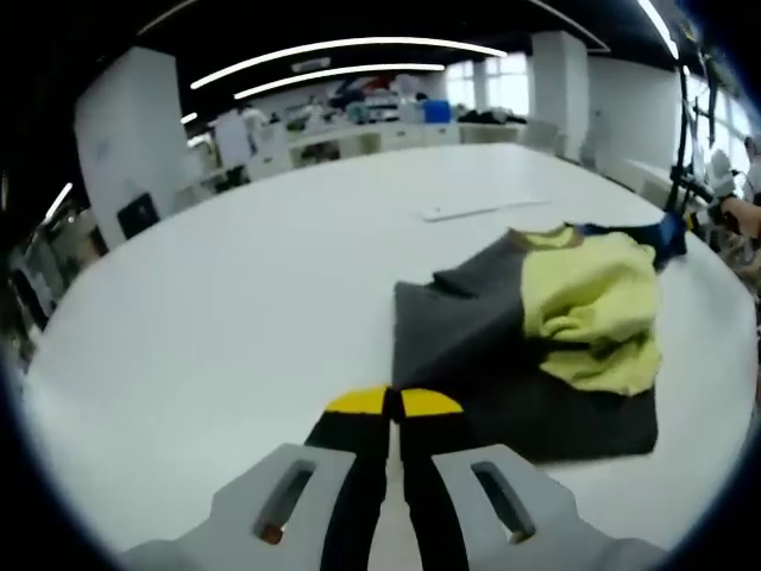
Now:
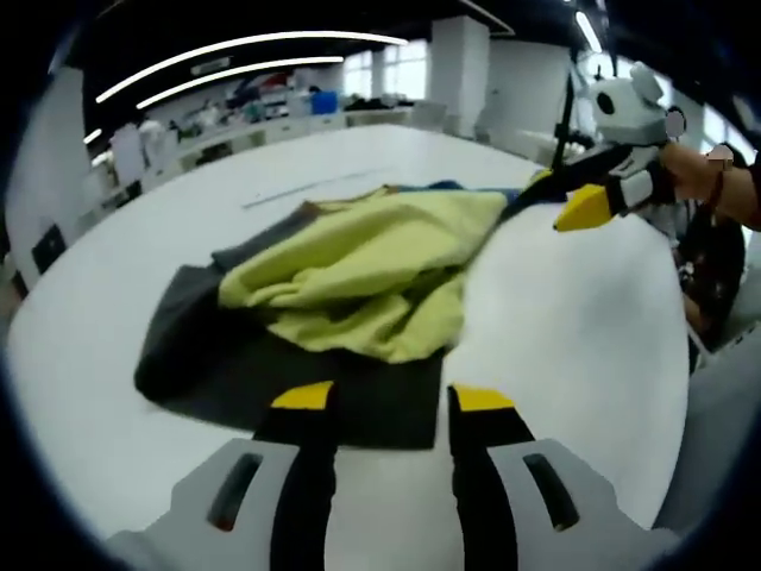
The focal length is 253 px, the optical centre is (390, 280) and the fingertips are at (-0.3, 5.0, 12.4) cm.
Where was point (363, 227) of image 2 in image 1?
[609, 272]
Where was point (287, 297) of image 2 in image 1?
[573, 333]
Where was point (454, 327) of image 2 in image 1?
[657, 365]
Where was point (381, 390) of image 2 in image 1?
[623, 417]
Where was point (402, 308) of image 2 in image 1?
[634, 350]
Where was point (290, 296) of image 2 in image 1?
[576, 332]
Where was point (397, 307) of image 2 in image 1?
[633, 350]
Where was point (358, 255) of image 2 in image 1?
[609, 298]
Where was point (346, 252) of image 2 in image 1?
[600, 293]
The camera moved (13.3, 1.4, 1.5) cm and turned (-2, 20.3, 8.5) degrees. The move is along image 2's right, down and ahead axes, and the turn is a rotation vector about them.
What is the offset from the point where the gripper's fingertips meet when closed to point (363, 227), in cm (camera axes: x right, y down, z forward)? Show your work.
Same point in image 1: (609, 272)
Lens distortion: too large to triangulate
Depth ≈ 18.4 cm
Right of the camera = (x − centre x) × depth / focal length = (363 − 390) × 18.4 / 253 = -2.0 cm
Down from the camera = (y − centre y) × depth / focal length = (227 − 280) × 18.4 / 253 = -3.9 cm
Offset = (right, down, depth) − fingertips = (-2.0, -3.9, 18.4) − (-0.3, 5.0, 12.4) = (-1.7, -8.9, 6.0) cm
Would closing now pinch that exact spot? no
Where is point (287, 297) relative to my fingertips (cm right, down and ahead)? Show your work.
Same point in image 1: (573, 333)
Lens distortion: too large to triangulate
Depth ≈ 15.0 cm
Right of the camera ≈ -6.5 cm
Down from the camera ≈ 1.1 cm
Offset = (right, down, depth) − fingertips = (-6.5, 1.1, 15.0) − (-0.3, 5.0, 12.4) = (-6.2, -3.9, 2.6) cm
Would closing now pinch that exact spot? no
